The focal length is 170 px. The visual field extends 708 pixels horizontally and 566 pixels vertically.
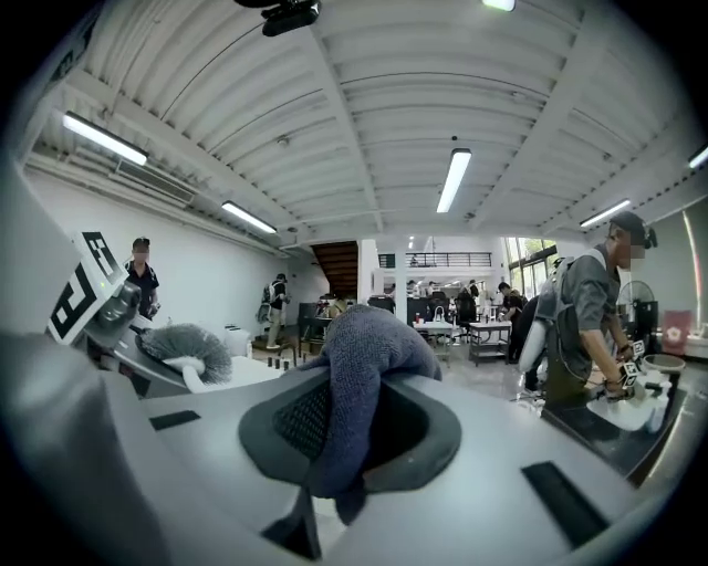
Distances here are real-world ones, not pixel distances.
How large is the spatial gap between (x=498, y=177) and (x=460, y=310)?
3.044 meters

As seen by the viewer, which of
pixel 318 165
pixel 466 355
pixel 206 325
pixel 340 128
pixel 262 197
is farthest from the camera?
pixel 466 355

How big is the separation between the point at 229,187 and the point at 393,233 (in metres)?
3.110

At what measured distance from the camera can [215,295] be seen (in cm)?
295.2

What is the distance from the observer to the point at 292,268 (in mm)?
5300

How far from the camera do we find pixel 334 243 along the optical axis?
430.9 cm

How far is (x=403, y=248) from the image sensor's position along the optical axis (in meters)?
3.367

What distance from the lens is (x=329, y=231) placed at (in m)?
3.771

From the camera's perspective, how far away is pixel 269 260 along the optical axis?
14.950 ft

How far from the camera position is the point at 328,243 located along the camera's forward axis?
170.73 inches

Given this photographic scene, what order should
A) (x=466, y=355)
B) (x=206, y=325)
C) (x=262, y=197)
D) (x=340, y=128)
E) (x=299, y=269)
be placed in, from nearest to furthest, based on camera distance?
1. (x=340, y=128)
2. (x=262, y=197)
3. (x=206, y=325)
4. (x=466, y=355)
5. (x=299, y=269)

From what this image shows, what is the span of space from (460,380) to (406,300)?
1.737 metres

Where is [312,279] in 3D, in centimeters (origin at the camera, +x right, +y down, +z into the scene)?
(-151.7, -18.1, 570.1)

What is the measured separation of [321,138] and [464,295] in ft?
14.235

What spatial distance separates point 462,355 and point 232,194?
545.0 cm

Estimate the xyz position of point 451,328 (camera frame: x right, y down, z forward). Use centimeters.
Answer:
(177.3, 82.6, 280.5)

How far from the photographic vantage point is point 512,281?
5.676 metres

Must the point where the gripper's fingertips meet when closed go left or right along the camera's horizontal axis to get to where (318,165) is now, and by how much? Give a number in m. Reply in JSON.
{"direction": "left", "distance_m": 0.478}

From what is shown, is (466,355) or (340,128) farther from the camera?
(466,355)

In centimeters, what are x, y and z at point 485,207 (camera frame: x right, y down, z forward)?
(214.3, -128.5, 223.5)

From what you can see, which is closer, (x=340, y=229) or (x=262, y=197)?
(x=262, y=197)

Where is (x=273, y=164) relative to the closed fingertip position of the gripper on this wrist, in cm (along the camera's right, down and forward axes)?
(-104.2, -158.7, 162.9)

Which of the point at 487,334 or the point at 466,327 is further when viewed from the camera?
the point at 466,327

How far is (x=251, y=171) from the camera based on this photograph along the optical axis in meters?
1.804

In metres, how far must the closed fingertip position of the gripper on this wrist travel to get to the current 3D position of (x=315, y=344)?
3.947

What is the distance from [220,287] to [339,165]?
3407mm

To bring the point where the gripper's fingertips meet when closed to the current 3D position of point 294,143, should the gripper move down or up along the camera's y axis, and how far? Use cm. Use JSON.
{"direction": "up", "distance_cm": 161.0}
